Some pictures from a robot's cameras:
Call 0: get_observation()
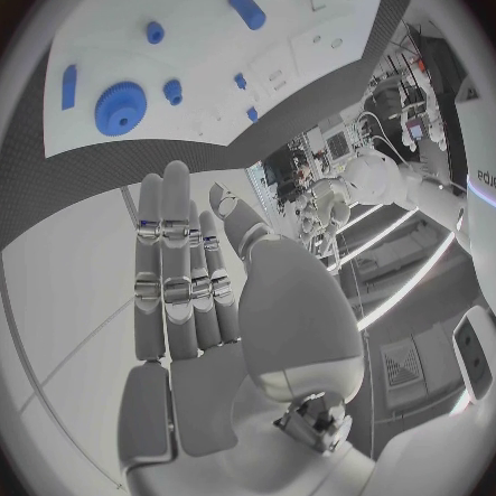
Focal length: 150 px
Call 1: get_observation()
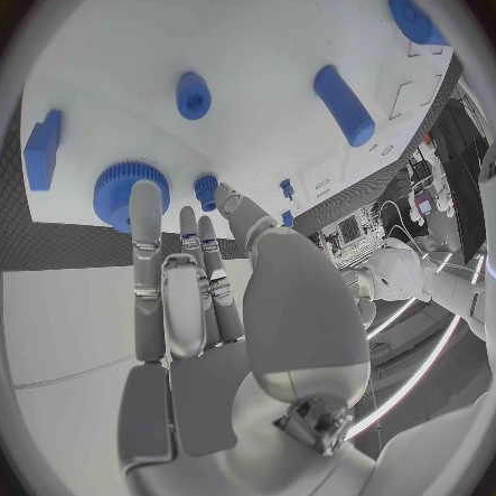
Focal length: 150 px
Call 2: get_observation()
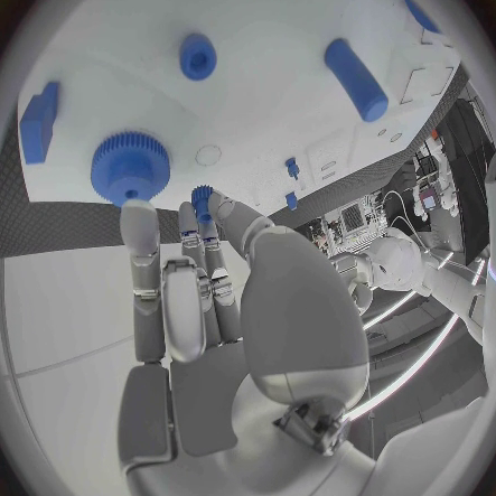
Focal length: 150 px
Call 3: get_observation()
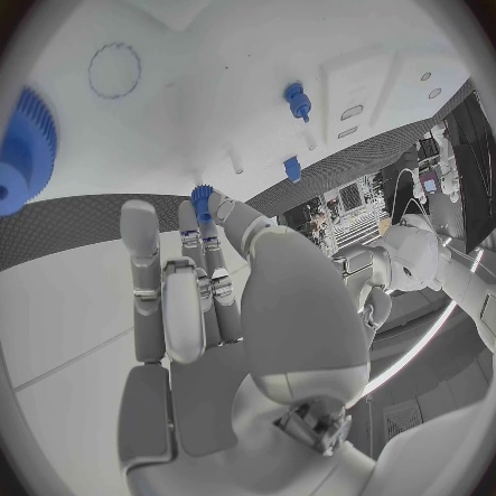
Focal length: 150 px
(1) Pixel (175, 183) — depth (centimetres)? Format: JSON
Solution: {"value_cm": 14.5}
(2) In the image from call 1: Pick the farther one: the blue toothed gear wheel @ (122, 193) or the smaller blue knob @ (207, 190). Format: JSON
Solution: {"value": "smaller blue knob"}
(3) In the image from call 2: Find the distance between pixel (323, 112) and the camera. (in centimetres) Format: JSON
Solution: {"value_cm": 11.0}
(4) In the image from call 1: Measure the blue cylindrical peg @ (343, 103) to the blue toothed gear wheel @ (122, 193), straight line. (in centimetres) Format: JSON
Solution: {"value_cm": 13.9}
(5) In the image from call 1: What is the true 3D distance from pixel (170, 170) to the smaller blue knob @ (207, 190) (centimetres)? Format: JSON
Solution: {"value_cm": 3.4}
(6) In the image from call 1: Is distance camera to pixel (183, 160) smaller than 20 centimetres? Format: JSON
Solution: {"value": true}
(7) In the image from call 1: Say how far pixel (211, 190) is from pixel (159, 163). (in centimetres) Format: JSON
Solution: {"value_cm": 4.6}
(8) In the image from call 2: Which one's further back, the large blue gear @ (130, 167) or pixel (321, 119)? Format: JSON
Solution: {"value": "pixel (321, 119)"}
